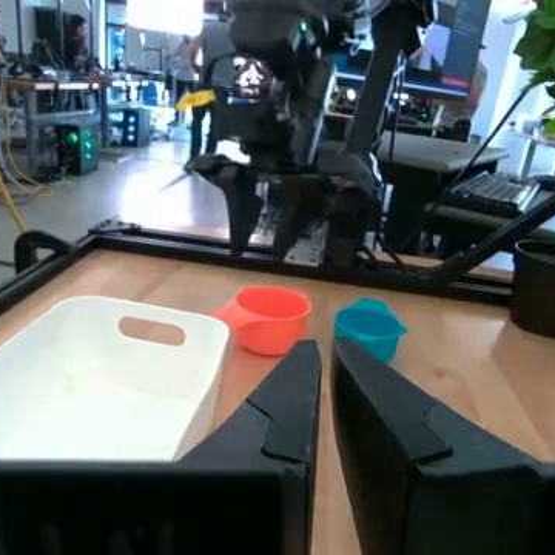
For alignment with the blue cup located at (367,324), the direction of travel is right.
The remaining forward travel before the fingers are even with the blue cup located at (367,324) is 39 cm.
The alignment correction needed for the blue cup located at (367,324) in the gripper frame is 9 cm right and 17 cm down.
